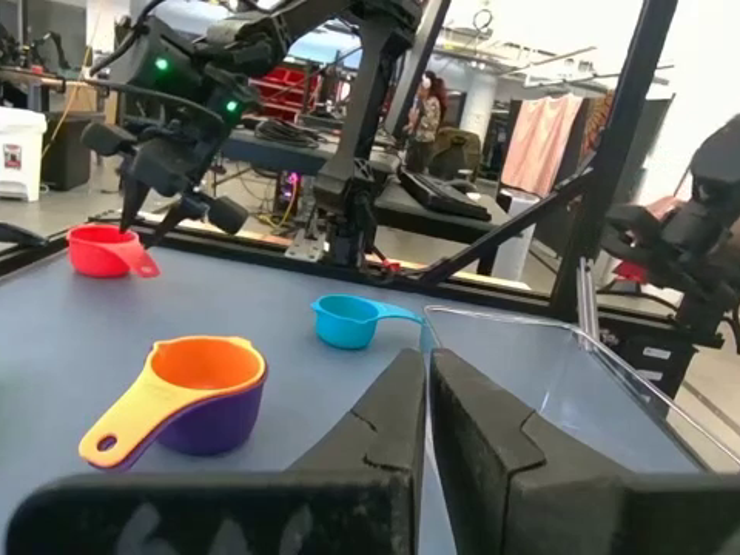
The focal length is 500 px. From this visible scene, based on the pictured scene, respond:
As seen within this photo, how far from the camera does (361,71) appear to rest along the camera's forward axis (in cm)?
69.4

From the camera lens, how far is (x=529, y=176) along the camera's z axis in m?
5.530

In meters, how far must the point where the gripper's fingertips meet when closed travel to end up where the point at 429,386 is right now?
0.017

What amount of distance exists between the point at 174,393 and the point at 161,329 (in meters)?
0.219

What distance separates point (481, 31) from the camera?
15.095ft

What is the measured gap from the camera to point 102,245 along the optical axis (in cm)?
58.8

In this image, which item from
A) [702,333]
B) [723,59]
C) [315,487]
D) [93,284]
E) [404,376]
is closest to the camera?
[315,487]

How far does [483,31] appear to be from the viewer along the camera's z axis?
4.606 metres

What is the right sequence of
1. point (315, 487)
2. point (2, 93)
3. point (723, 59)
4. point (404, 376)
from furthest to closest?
point (2, 93) → point (723, 59) → point (404, 376) → point (315, 487)

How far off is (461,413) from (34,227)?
3794 millimetres

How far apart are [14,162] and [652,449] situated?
14.001 feet

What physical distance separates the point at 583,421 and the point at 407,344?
0.205 m

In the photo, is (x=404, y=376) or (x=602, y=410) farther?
(x=602, y=410)

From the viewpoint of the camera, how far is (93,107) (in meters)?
4.596

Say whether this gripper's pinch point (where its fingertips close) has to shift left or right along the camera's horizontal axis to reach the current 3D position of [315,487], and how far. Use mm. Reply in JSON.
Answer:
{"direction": "left", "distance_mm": 17}

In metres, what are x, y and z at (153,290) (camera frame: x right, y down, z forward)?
(-0.257, 0.016, 0.598)

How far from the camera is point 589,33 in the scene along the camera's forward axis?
4.388 metres

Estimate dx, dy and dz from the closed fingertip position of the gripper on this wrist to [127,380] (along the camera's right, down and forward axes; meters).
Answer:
(-0.214, 0.065, 0.308)

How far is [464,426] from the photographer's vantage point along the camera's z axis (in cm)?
7.5

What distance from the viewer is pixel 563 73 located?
4608 millimetres

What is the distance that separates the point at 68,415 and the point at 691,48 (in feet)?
15.809

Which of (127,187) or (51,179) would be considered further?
(51,179)

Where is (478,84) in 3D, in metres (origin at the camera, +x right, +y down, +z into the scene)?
(1.042, -1.852, 4.764)

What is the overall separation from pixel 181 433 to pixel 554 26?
16.644 feet

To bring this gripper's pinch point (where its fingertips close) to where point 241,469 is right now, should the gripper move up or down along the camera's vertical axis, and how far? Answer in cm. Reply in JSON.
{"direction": "down", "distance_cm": 11.2}

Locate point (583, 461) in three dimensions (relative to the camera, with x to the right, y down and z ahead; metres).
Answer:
(0.026, 0.022, 0.059)

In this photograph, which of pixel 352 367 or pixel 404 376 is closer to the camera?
pixel 404 376
